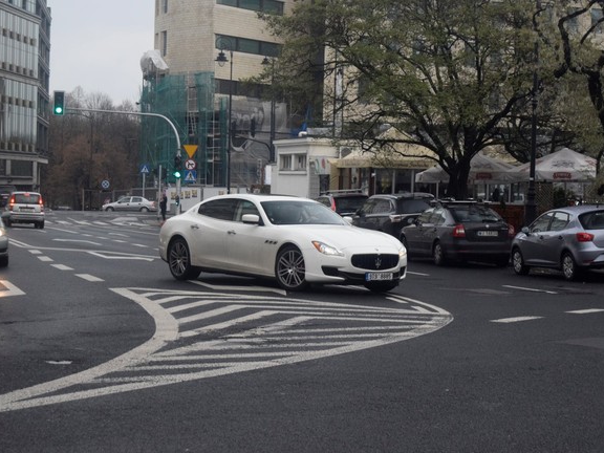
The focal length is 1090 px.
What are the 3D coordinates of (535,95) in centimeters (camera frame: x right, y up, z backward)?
(598, 335, -2789)

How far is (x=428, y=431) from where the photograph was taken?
6532 millimetres

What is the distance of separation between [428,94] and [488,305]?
1686cm

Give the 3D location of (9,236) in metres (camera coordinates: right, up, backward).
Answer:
(-10.17, -0.35, -37.79)

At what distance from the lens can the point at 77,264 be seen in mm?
22255

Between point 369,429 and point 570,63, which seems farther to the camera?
point 570,63

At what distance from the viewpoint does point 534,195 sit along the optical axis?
29.0m

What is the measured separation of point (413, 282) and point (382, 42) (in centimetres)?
1475

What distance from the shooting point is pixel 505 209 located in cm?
3388

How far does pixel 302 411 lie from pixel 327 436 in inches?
30.1

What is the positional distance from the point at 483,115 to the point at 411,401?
2543cm

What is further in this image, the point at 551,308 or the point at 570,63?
the point at 570,63

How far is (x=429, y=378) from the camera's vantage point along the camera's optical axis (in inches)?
336

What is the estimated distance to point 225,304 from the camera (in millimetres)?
14307

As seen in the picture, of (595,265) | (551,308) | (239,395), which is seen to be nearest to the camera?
(239,395)

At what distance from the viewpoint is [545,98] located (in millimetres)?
31698

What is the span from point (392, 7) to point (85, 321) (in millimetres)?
23164

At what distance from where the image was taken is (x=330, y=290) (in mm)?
16784

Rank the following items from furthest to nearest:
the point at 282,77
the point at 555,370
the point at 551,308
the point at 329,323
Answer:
the point at 282,77, the point at 551,308, the point at 329,323, the point at 555,370

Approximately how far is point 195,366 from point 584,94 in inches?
881

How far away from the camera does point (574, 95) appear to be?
29637mm

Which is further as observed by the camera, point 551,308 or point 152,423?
point 551,308

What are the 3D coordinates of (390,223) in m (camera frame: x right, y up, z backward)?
(2.47, 0.07, -30.25)
